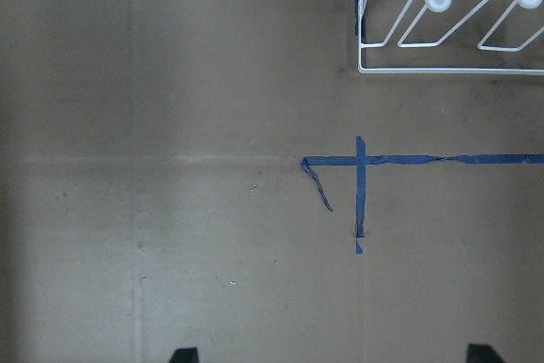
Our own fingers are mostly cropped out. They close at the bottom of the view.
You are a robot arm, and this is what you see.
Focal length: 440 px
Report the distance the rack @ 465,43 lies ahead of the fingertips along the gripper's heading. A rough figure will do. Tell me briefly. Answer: Around 334 mm to go.
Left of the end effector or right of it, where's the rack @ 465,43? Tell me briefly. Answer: right
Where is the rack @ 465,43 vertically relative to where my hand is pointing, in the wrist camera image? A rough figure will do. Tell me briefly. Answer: Target offset 189 mm up.
